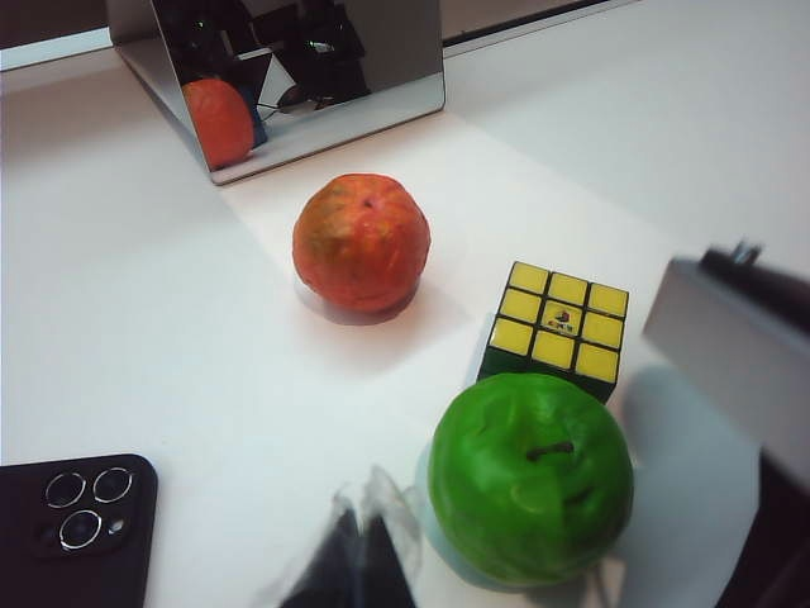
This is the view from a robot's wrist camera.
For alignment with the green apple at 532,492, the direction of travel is right.
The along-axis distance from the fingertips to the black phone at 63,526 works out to 10 centimeters.
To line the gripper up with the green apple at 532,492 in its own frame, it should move 5 centimeters right and 7 centimeters down.
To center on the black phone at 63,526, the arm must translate left.
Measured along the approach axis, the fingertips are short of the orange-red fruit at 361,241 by 20 centimeters.
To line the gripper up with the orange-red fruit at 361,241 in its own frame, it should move 2 centimeters left and 3 centimeters down.
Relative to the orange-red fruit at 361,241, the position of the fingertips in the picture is lower.
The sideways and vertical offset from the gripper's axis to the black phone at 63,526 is 14 centimeters left and 12 centimeters down.
